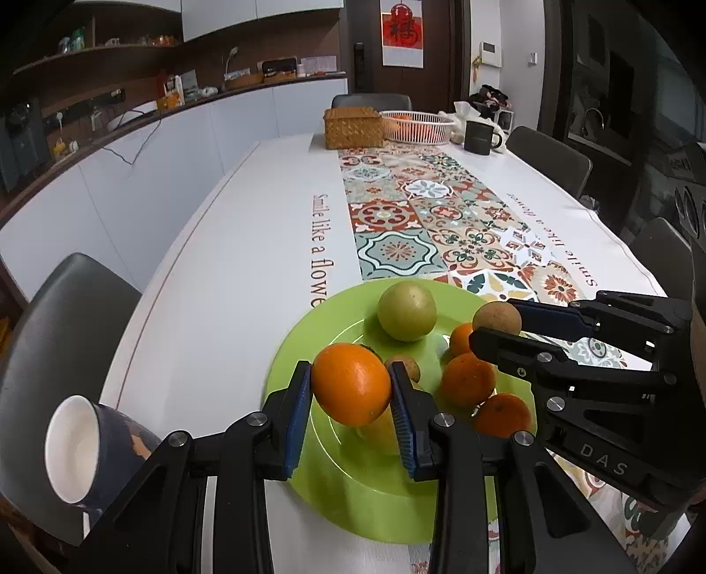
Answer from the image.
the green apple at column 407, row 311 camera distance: 19.9 cm.
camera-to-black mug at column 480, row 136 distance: 61.5 cm.
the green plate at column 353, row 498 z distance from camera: 13.4 cm.
